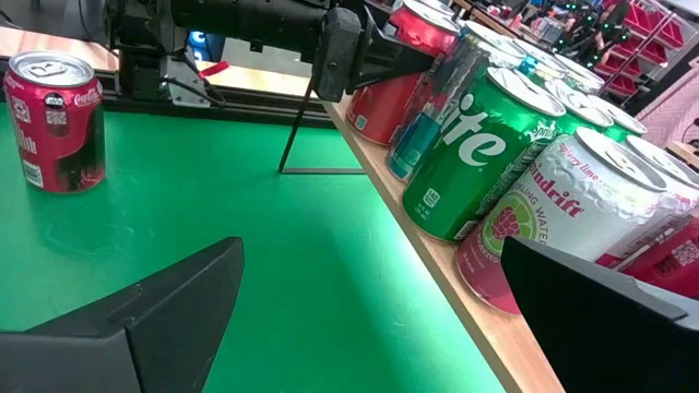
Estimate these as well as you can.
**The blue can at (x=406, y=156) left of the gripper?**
no

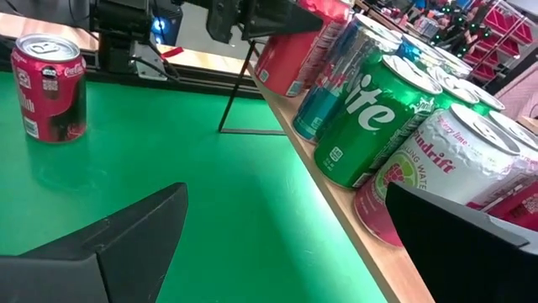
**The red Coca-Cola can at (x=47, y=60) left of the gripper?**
yes

